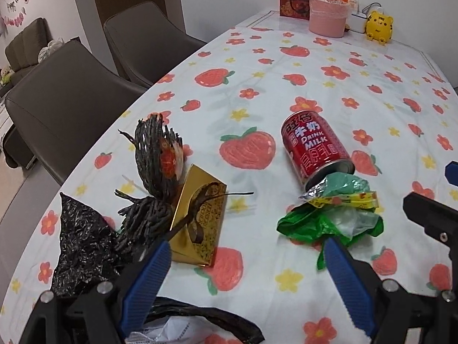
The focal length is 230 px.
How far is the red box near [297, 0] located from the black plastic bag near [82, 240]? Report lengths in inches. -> Just about 39.3 in.
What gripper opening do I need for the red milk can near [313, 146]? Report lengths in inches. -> About 2.4 in, judging by the image.
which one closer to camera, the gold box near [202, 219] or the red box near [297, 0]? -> Should be the gold box.
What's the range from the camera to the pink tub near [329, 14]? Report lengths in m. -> I'd estimate 0.541 m.
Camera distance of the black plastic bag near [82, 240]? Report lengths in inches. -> I'd say 8.4 in.
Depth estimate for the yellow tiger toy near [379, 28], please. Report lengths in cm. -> 59.5 cm, roughly.
